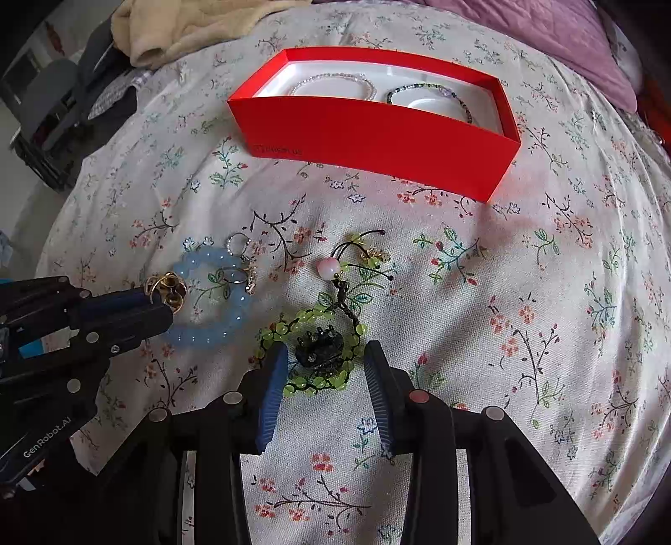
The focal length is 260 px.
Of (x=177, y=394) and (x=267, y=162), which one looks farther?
(x=267, y=162)

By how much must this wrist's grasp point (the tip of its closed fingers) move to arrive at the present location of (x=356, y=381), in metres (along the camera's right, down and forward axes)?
(0.013, 0.012, -0.008)

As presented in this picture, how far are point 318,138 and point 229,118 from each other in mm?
120

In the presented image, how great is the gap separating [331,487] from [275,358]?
7.5 centimetres

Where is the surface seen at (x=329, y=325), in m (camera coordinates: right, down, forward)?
(0.000, 0.021, 0.130)

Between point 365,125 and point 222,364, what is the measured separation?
0.156m

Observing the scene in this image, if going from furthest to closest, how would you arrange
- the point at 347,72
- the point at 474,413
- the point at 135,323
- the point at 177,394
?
the point at 347,72
the point at 177,394
the point at 135,323
the point at 474,413

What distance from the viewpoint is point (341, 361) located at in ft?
0.398

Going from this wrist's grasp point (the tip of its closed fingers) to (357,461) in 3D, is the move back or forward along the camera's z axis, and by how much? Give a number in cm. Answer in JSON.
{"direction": "back", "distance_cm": 2.4}

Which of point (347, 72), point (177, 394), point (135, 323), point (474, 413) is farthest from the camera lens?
point (347, 72)

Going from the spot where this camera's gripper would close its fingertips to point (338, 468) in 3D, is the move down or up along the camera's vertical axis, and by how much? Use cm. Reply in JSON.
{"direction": "down", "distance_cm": 5.6}

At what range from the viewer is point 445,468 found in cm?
4.7

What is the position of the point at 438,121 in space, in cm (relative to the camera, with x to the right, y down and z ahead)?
(5.7, -8.4, 10.5)

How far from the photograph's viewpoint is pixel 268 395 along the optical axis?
82mm

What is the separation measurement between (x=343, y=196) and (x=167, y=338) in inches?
5.60

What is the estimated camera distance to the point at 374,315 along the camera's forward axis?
5.10 inches

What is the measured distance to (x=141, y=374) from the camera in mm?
129

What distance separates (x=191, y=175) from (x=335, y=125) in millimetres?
125

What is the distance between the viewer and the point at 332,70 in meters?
0.158

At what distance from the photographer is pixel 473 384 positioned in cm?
10.7

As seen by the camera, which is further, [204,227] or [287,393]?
[204,227]

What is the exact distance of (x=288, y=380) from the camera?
0.397ft

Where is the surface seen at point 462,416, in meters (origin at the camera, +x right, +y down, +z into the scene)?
(0.044, 0.044, 0.068)

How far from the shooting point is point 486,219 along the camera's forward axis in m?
0.139

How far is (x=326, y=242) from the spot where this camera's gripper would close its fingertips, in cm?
6.1

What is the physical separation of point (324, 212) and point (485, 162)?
0.332ft
